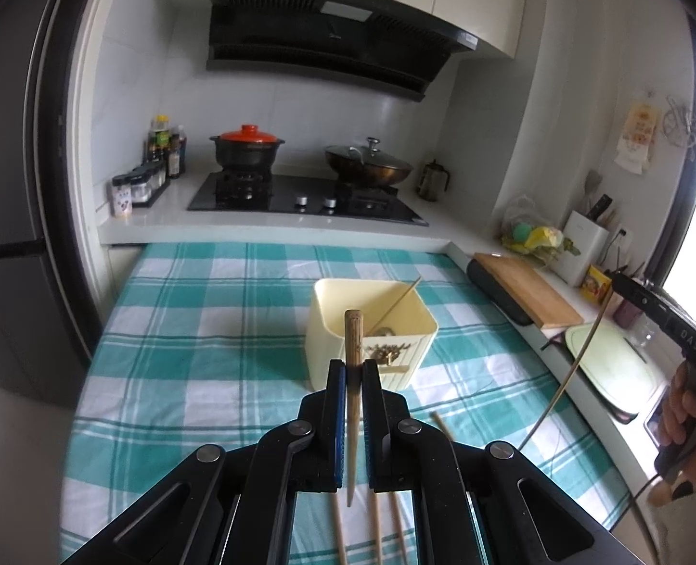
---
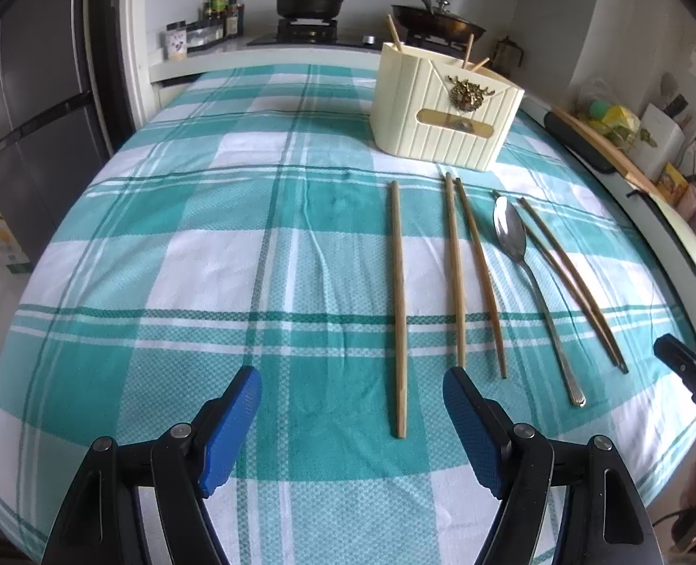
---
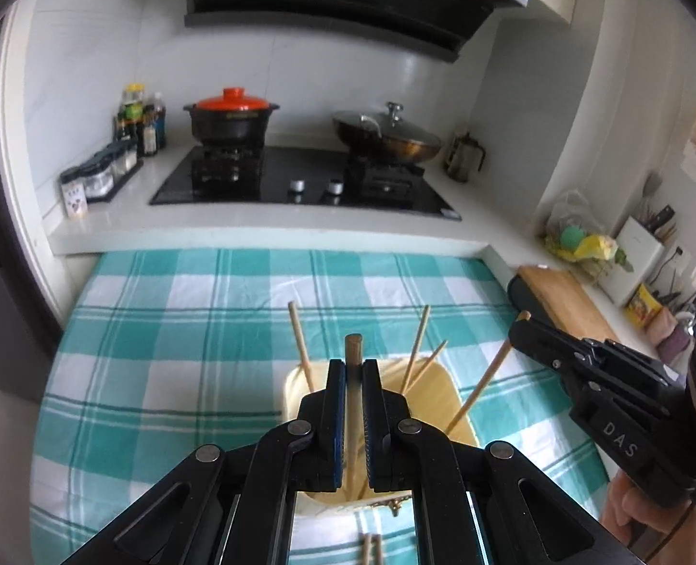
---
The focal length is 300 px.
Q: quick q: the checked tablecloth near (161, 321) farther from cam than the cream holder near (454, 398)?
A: Yes
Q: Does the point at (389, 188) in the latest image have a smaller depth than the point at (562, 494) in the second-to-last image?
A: No
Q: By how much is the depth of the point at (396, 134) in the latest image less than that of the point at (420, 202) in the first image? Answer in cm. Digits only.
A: 57
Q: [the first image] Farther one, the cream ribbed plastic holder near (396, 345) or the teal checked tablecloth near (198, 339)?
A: teal checked tablecloth
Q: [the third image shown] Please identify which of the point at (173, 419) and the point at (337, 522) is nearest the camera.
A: point at (337, 522)
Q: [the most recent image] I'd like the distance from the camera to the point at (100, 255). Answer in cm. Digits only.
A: 46
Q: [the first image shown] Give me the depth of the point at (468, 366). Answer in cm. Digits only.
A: 52
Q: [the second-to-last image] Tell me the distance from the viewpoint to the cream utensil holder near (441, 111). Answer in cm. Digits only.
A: 28
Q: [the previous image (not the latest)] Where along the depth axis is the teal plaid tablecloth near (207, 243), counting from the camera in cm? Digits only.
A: 21
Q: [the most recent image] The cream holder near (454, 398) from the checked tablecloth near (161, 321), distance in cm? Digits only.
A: 42
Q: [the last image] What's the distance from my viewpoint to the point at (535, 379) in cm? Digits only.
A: 45
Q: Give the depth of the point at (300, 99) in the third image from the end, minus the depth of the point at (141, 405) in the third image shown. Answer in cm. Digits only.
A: 76
